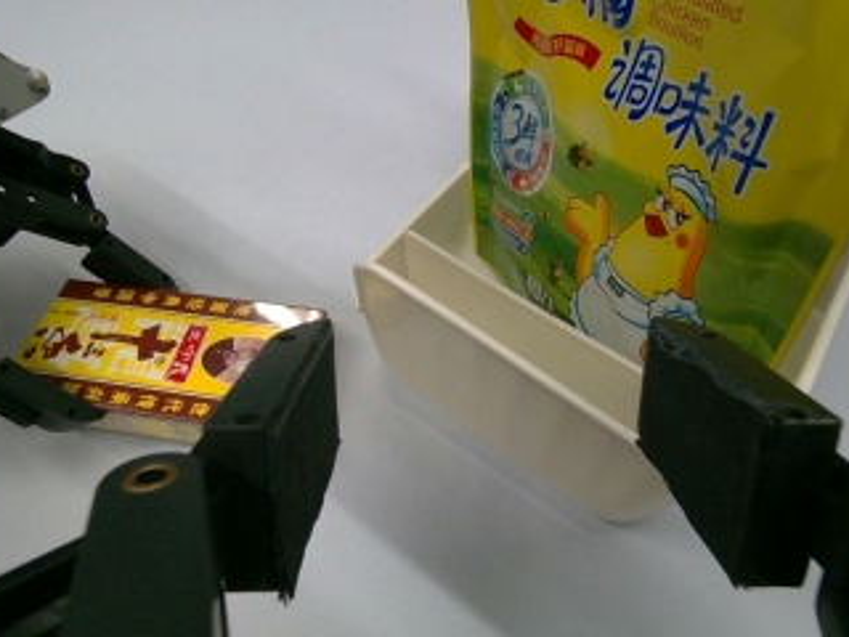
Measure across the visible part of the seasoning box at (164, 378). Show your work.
Physical span ≈ 6.3 cm
Opposite edges: (157, 435), (177, 291)
Apparent span = √((177 − 157)² + (435 − 291)²) = 145 px
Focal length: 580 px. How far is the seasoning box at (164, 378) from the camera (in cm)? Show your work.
Distance = focal length × physical span ÷ apparent span = 580 × 6.3 ÷ 145 = 25.2 cm
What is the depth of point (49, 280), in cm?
28.4
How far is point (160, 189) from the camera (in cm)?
31.7
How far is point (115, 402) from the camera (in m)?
0.22
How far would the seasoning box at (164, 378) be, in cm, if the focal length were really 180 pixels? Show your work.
Distance = focal length × physical span ÷ apparent span = 180 × 6.3 ÷ 145 = 7.8 cm
